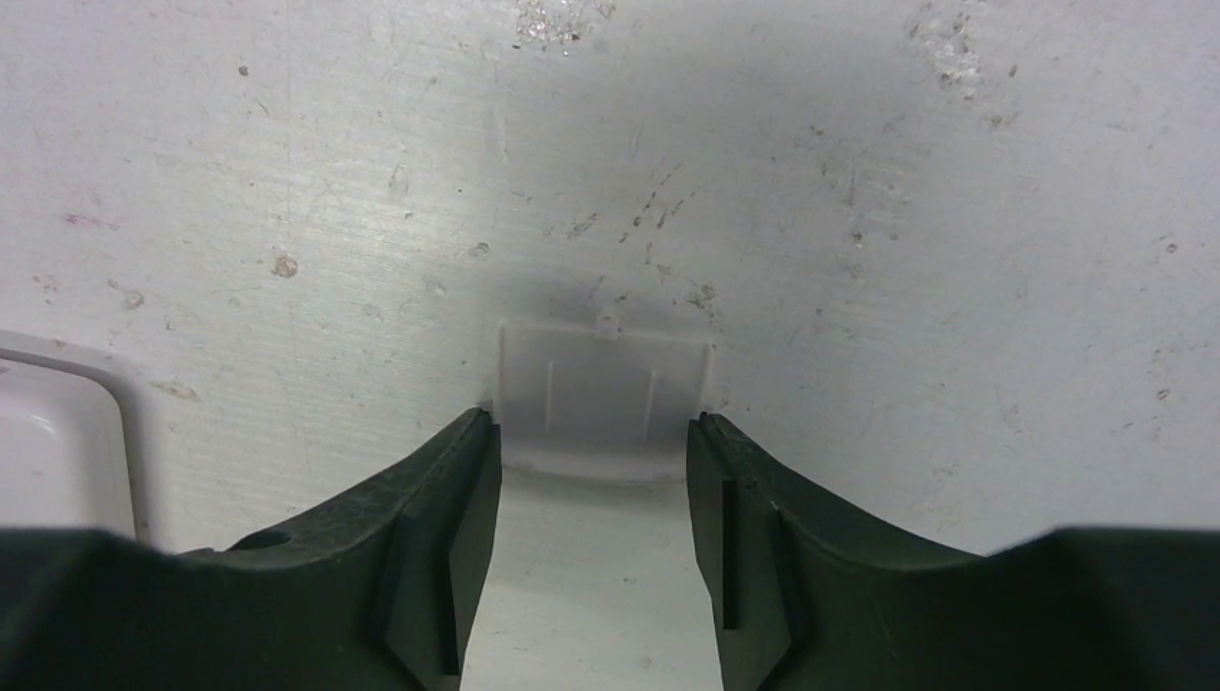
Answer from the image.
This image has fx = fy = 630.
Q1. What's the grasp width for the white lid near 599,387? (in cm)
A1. 4.8 centimetres

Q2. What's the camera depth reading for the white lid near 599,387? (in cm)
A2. 14.6 centimetres

